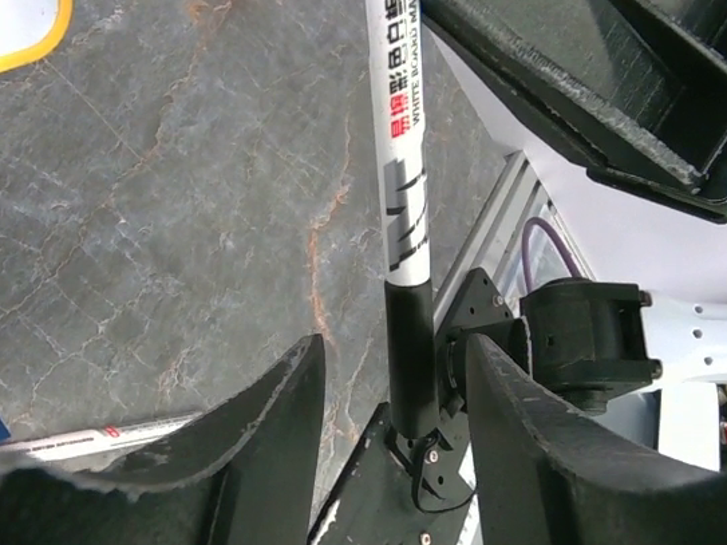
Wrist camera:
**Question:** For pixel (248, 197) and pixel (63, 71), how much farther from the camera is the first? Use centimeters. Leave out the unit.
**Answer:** 6.4

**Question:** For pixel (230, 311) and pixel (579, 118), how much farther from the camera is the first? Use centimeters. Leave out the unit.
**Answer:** 21.3

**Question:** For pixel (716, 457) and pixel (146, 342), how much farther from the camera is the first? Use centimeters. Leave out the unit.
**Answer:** 62.5

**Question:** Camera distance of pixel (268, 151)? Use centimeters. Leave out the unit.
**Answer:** 38.1

